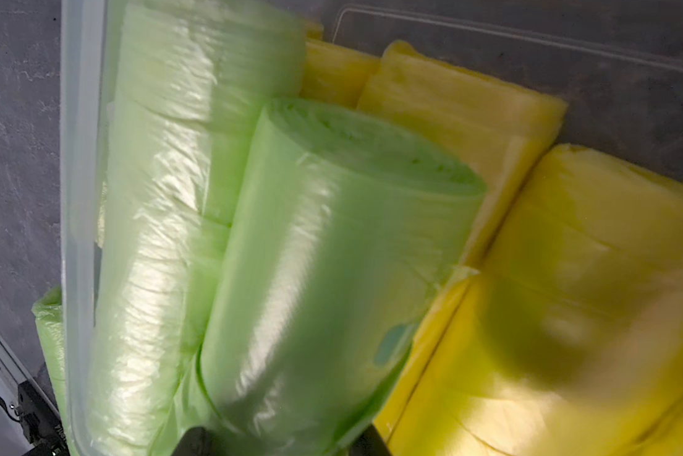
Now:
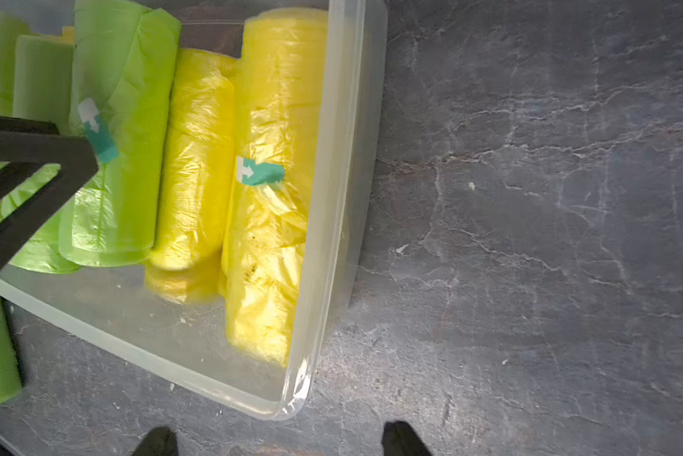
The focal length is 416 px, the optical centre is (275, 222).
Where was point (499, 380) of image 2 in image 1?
out of view
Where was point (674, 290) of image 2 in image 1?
out of view
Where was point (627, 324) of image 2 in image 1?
out of view
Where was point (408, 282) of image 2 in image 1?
out of view
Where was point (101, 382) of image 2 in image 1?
out of view
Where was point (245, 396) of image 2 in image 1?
out of view
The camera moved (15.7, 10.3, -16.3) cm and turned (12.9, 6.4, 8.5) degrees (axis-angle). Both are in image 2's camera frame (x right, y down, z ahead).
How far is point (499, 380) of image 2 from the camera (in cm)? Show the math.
Same point in image 1: out of view, so can't triangulate
Depth by eye ≈ 21.6 cm
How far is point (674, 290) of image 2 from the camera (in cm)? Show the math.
Same point in image 1: out of view, so can't triangulate
Depth by eye ≈ 17.9 cm
